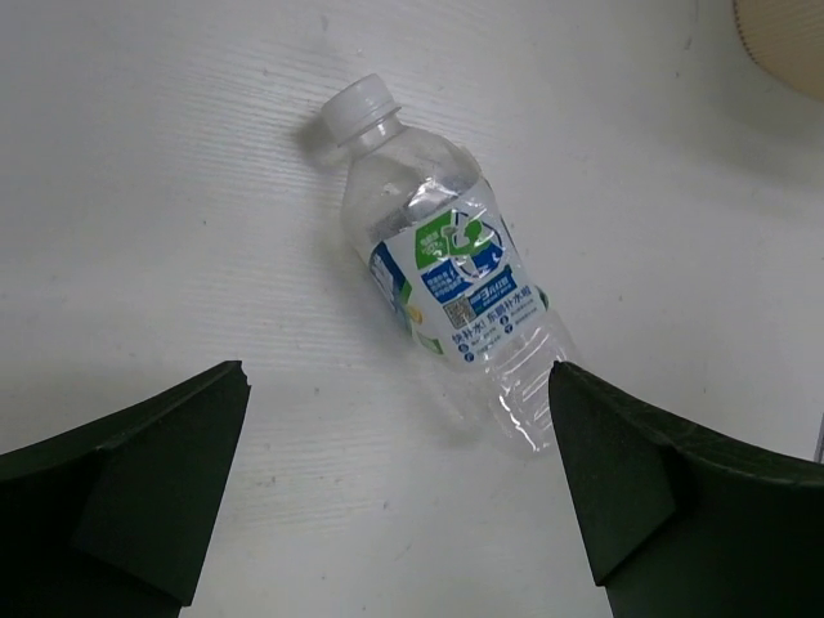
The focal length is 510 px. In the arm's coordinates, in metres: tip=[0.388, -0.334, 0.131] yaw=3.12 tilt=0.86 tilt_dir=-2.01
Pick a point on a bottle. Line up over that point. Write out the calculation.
Bottle: pixel (428, 231)
Where the gripper would land: (306, 324)
Offset right in the image ~ 0.035 m
Offset up in the image ~ 0.044 m
Image right, in the arm's axes = (cos(yaw), sin(yaw)) = (cos(3.12), sin(3.12)) = (-1.000, 0.022)
Image up, in the arm's axes = (-sin(yaw), cos(yaw)) = (-0.022, -1.000)
Move = offset right * image right + offset up * image up = 0.035 * (-1.000, 0.022) + 0.044 * (-0.022, -1.000) = (-0.036, -0.043) m
Goal = tip + move = (0.388, -0.334) + (-0.036, -0.043) = (0.352, -0.377) m
Length of the move = sqrt((-0.036)**2 + (-0.043)**2) = 0.056 m
Lined up before the move (within 0.02 m)? 0.056 >= 0.02, so no
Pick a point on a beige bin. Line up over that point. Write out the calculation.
Beige bin: pixel (782, 31)
Where the gripper would land: (306, 324)
Offset right in the image ~ 0.317 m
Offset up in the image ~ 0.181 m
Image right, in the arm's axes = (cos(yaw), sin(yaw)) = (cos(3.12), sin(3.12)) = (-1.000, 0.022)
Image up, in the arm's axes = (-sin(yaw), cos(yaw)) = (-0.022, -1.000)
Move = offset right * image right + offset up * image up = 0.317 * (-1.000, 0.022) + 0.181 * (-0.022, -1.000) = (-0.321, -0.174) m
Goal = tip + move = (0.388, -0.334) + (-0.321, -0.174) = (0.067, -0.508) m
Length of the move = sqrt((-0.321)**2 + (-0.174)**2) = 0.365 m
Lined up before the move (within 0.02 m)? 0.365 >= 0.02, so no
